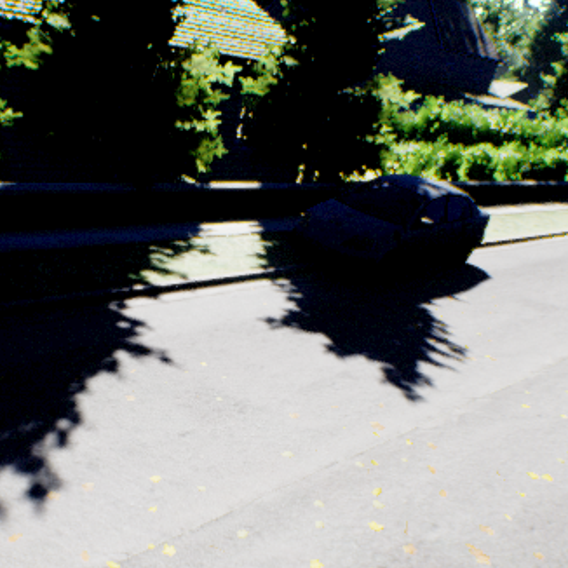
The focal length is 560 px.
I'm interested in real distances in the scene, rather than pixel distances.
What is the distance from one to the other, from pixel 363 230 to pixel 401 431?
5.26m

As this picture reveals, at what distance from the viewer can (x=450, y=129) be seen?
1247 inches

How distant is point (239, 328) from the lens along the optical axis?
7.88 m

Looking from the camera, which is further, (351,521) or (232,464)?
(232,464)

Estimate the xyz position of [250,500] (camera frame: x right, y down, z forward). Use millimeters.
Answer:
(-284, 1835, 4449)

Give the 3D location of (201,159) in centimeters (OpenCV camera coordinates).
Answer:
(-195, -267, 1313)

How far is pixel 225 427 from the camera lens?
17.8 ft

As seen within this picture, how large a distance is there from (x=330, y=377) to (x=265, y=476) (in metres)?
2.32

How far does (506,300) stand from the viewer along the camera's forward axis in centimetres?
1151

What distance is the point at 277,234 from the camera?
1299cm

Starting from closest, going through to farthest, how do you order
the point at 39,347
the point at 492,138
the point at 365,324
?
the point at 39,347 < the point at 365,324 < the point at 492,138

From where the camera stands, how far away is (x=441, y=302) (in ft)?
35.1

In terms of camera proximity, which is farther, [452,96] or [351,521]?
[452,96]

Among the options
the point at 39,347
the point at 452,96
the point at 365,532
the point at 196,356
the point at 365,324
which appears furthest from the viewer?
the point at 452,96

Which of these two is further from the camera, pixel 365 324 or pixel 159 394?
pixel 365 324

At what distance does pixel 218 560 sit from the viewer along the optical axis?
3754mm

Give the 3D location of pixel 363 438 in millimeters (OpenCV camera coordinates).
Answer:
(805, 1632, 5760)

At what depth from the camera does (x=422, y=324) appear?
9361mm

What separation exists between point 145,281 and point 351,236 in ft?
12.8

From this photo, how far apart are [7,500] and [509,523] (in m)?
4.25

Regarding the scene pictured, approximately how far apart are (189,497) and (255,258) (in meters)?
6.91

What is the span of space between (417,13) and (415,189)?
40.8m

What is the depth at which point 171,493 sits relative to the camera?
14.2ft
